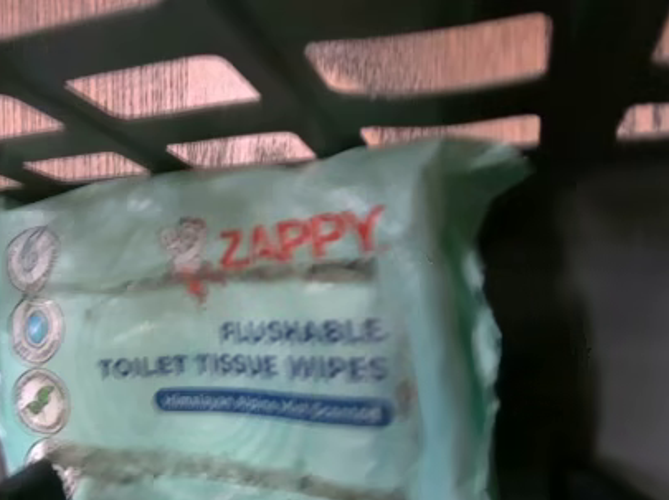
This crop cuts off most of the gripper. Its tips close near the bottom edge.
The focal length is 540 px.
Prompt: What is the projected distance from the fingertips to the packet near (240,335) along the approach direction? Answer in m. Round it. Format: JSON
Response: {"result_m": 0.01}

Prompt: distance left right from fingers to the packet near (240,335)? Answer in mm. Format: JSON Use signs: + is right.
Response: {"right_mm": -12}

